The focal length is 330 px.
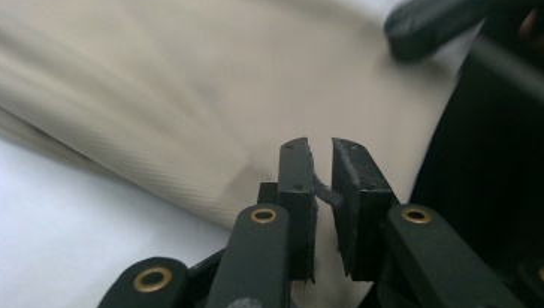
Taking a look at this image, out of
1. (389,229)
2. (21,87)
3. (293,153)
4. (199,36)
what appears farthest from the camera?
(199,36)

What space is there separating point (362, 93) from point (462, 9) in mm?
59

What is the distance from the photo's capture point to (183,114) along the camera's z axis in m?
0.133

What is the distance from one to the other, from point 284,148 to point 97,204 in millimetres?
66

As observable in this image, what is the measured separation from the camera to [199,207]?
0.114 meters

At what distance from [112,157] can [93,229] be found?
2.5cm

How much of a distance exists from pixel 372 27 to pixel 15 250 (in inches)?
7.26

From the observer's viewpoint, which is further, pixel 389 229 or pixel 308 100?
pixel 308 100

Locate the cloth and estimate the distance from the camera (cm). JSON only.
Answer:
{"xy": [195, 94], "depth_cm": 13.8}

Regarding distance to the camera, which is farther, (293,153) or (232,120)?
(232,120)

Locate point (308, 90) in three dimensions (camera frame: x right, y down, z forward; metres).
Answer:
(0.017, -0.030, 0.153)

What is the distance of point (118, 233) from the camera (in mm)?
107

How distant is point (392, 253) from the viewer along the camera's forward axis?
0.070 metres

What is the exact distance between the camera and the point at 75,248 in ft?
0.336

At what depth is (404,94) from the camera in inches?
6.33

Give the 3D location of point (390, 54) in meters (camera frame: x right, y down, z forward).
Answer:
(0.063, -0.052, 0.169)

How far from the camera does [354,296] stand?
96 mm

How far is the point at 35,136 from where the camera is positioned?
0.120 m
